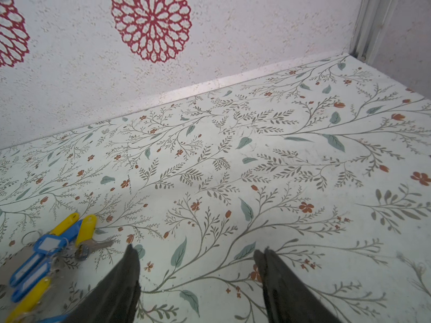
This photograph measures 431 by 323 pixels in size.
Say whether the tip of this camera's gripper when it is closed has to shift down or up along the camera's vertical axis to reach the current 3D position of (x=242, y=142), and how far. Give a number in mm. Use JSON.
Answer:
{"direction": "up", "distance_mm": 79}

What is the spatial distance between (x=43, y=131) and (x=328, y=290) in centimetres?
75.3

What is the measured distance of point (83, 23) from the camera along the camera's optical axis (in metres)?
0.37

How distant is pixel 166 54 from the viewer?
0.43m

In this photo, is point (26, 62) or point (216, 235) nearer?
point (216, 235)

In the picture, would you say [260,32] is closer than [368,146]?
No

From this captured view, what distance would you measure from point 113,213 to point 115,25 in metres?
0.38

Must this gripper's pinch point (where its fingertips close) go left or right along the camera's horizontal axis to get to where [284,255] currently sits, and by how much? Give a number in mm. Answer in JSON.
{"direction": "right", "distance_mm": 79}

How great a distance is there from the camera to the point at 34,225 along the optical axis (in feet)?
0.94

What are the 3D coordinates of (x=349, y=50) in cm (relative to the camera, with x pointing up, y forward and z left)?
(25.6, 46.3, -32.6)

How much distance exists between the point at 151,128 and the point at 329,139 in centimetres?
34.0

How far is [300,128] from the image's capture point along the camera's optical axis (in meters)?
0.31

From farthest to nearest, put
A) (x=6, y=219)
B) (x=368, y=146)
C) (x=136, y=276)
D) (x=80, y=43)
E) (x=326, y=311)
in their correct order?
(x=80, y=43), (x=6, y=219), (x=368, y=146), (x=136, y=276), (x=326, y=311)

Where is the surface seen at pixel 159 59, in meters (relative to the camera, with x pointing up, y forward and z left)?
(0.238, 0.436, 0.140)

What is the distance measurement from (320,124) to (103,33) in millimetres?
481

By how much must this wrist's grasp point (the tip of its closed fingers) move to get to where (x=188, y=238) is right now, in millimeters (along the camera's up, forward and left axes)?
(-41, 130, 26)

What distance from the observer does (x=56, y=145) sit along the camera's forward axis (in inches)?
17.48

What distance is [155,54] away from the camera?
427 mm

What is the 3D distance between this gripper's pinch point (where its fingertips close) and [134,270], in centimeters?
3.3

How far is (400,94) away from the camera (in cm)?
31.0

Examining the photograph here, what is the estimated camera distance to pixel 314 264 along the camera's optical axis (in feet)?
0.61

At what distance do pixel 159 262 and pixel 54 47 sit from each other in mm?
507

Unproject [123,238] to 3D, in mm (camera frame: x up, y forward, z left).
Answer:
(-98, 242, 128)

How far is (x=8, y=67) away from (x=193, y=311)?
64.3 cm

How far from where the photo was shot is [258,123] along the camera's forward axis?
1.106 feet

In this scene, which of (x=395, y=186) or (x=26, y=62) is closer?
(x=395, y=186)

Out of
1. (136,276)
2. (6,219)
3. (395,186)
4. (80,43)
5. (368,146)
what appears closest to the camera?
(136,276)
